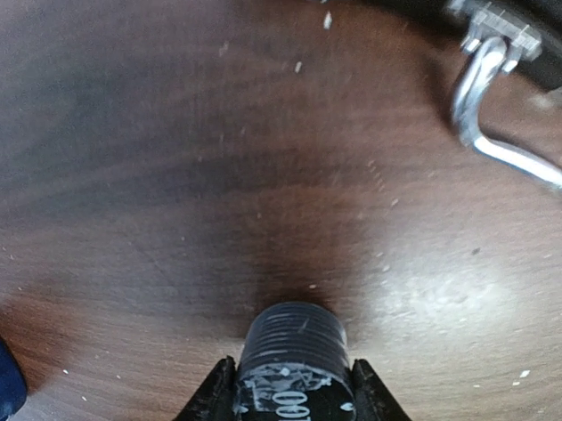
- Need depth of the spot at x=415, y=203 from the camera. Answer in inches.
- Approximately 4.0 inches.
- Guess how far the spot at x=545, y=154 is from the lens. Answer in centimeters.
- Approximately 9.0 centimeters.
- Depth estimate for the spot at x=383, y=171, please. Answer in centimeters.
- Approximately 10.0 centimeters.
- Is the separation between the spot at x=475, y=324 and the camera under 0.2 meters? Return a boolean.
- True
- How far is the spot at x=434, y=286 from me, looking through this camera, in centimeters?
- Approximately 10.5 centimeters.
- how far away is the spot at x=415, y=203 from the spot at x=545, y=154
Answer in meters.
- Approximately 0.066 meters.
